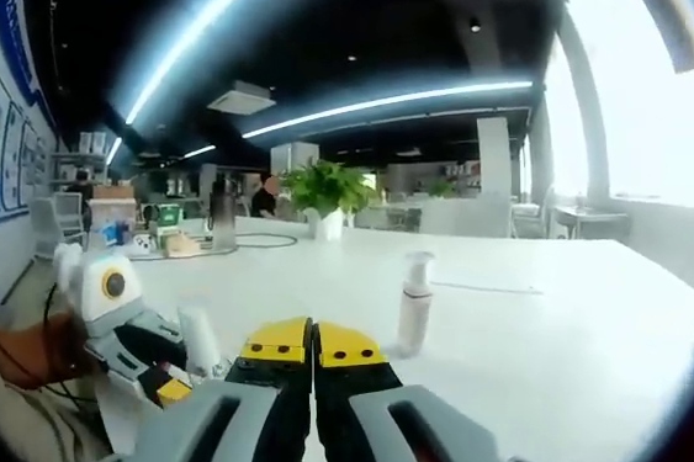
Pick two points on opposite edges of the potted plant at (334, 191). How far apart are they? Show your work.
Real size ≈ 26.1 cm
Opposite edges: (304, 211), (362, 175)
Apparent size = sqrt((362 - 304)^2 + (211 - 175)^2) = 68 px
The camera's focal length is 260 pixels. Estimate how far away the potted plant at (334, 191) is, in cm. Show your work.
Depth = focal length * real size / apparent size = 260 * 26.1 / 68 = 99.8 cm
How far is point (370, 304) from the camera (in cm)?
41.7
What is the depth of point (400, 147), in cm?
563.8
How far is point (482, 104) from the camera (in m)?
3.977
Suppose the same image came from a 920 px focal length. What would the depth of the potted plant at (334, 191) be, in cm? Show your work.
Depth = focal length * real size / apparent size = 920 * 26.1 / 68 = 353.1 cm
